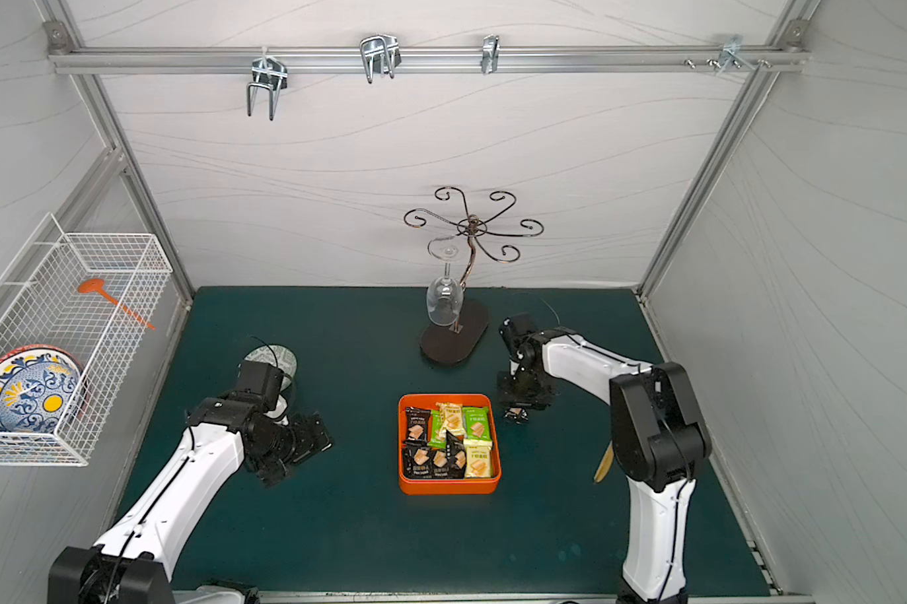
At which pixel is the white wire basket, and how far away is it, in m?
(60, 338), 0.734 m
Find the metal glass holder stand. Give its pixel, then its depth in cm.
(475, 316), 111.2 cm
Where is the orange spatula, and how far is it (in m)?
(94, 286), 0.792 m
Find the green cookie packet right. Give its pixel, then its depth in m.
(475, 420), 0.967 m
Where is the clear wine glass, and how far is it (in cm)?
(442, 300), 94.7 cm
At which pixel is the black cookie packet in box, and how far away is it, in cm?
(417, 459), 90.7 cm
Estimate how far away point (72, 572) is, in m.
0.404
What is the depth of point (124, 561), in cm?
42.5
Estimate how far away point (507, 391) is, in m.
0.930
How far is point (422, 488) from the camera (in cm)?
89.9
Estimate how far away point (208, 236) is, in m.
1.148
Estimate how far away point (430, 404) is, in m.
0.986
